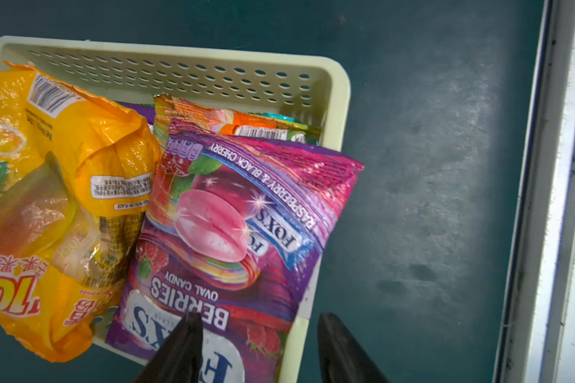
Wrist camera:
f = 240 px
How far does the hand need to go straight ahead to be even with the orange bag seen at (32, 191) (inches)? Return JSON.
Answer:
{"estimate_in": 2.8}
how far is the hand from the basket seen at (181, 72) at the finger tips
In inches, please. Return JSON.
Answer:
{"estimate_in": 6.5}
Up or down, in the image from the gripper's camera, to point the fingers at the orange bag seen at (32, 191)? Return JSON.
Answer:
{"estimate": "up"}
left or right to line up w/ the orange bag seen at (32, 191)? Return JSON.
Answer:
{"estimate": "left"}
